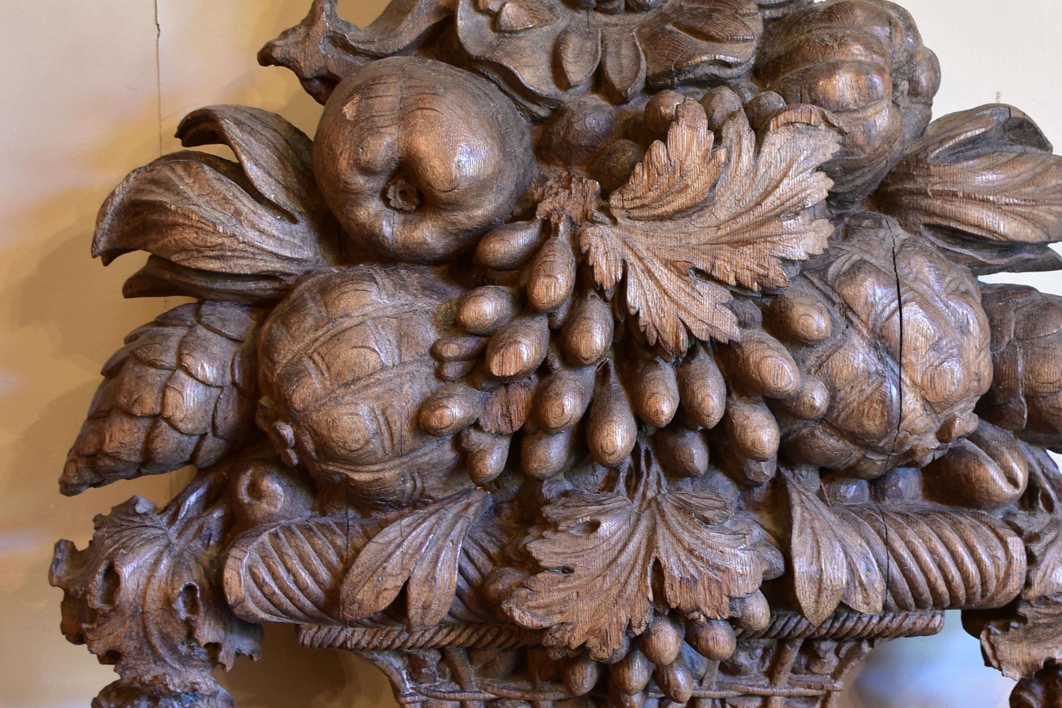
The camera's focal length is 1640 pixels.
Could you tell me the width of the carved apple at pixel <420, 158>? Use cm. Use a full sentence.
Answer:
The real width of the carved apple at pixel <420, 158> is roughly 12.1 cm.
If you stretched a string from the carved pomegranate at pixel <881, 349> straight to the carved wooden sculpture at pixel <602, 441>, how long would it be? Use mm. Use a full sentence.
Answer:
As the crow flies, the carved pomegranate at pixel <881, 349> to the carved wooden sculpture at pixel <602, 441> is 167 mm.
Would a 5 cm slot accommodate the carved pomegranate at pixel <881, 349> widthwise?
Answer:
no
